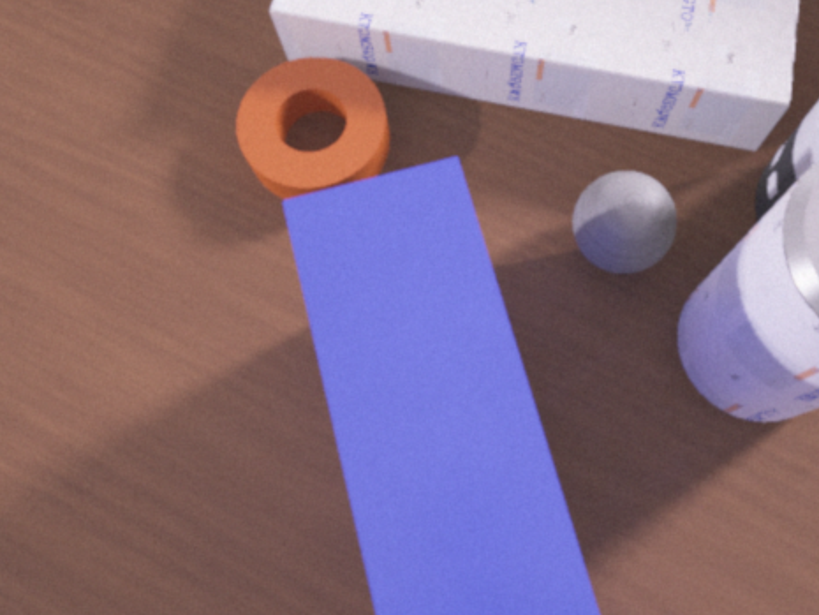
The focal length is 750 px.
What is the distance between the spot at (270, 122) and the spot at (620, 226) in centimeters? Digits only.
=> 16
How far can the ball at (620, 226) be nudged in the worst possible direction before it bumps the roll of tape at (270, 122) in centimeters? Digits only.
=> 9
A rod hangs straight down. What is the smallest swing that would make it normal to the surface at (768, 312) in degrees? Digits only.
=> 90
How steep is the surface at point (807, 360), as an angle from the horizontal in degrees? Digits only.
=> 90
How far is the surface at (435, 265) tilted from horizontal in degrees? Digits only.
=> 0
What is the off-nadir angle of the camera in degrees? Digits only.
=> 17
